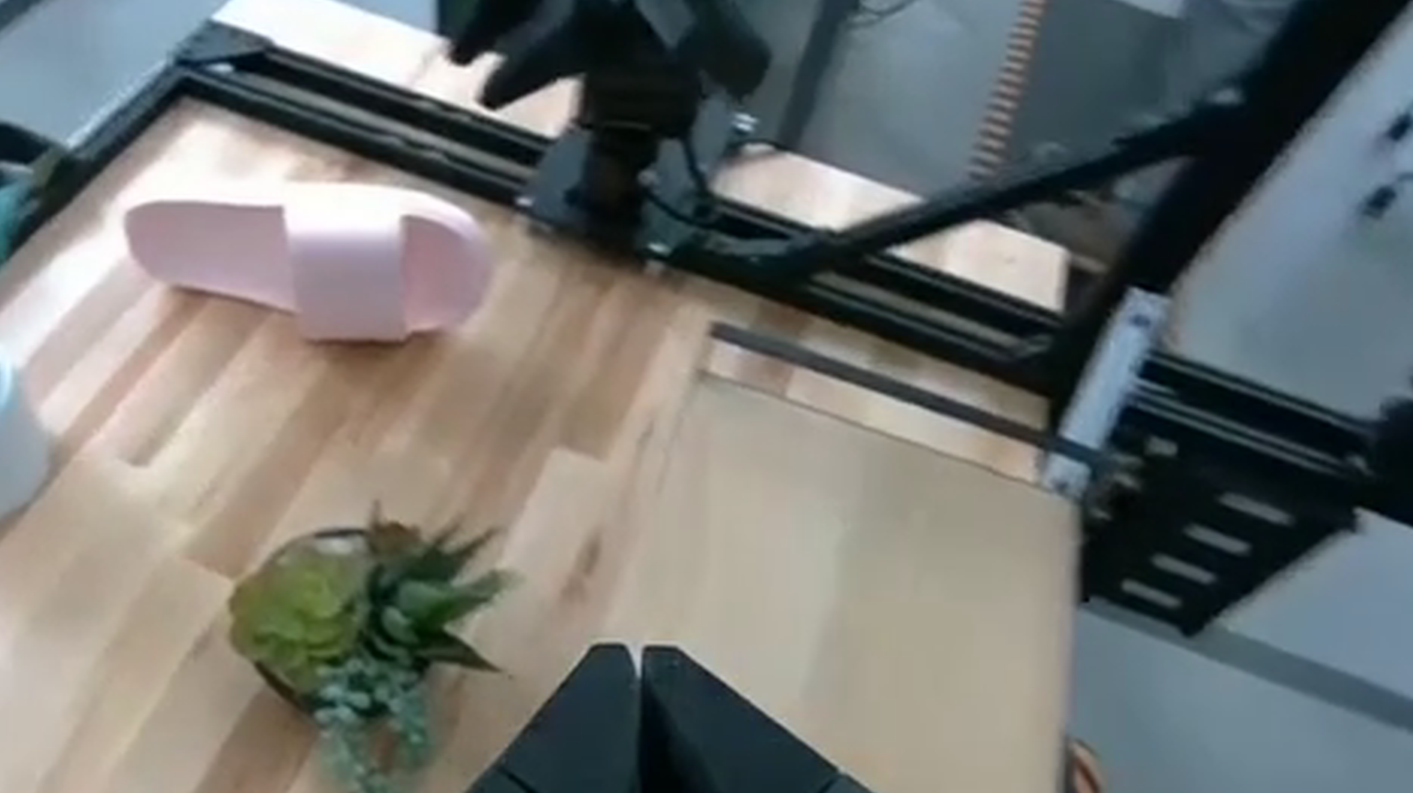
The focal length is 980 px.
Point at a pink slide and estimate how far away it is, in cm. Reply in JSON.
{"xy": [352, 255], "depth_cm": 61.3}
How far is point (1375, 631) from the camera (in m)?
1.81
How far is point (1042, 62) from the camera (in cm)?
247.2
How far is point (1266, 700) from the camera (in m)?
1.70
